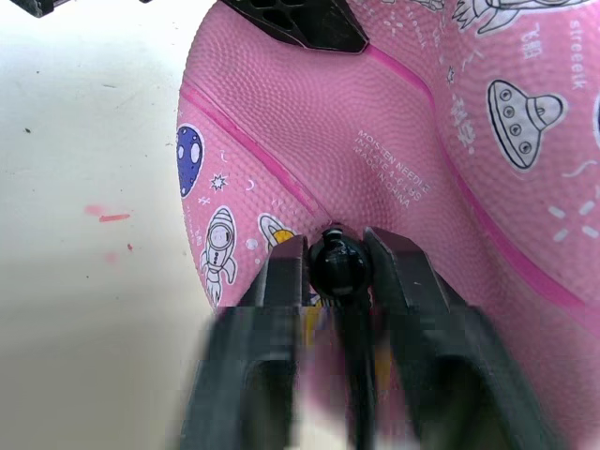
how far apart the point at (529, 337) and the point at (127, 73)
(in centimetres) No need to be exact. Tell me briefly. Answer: approx 27 centimeters
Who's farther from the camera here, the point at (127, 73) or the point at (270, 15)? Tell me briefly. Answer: The point at (127, 73), I'd say.
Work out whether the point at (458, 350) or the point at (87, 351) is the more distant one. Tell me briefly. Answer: The point at (87, 351), I'd say.
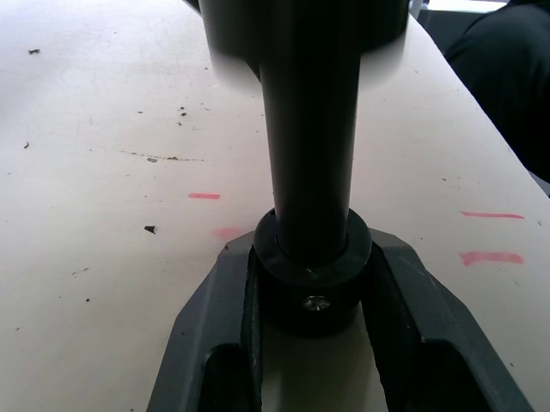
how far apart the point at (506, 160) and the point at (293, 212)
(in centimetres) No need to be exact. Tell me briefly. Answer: approx 13 centimeters
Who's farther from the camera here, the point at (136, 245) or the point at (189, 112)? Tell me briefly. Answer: The point at (189, 112), I'd say.
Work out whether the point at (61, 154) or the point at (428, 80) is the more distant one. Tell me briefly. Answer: The point at (428, 80), I'd say.
